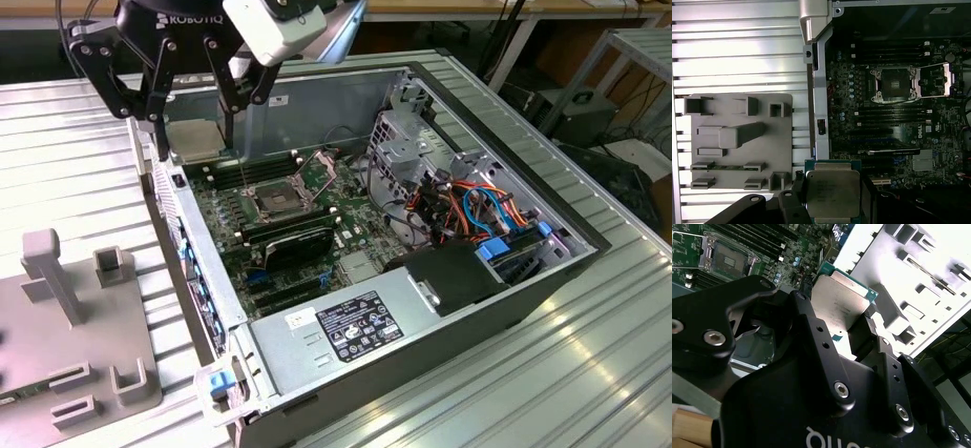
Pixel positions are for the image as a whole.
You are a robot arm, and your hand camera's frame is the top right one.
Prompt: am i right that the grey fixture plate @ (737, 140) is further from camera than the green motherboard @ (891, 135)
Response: no

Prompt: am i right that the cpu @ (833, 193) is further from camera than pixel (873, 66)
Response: no

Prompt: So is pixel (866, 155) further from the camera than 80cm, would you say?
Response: no

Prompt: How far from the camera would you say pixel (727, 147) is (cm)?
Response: Its depth is about 25.9cm.

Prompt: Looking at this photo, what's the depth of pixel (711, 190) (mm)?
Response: 407mm or so.

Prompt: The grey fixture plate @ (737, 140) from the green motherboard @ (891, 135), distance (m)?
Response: They're about 0.291m apart.

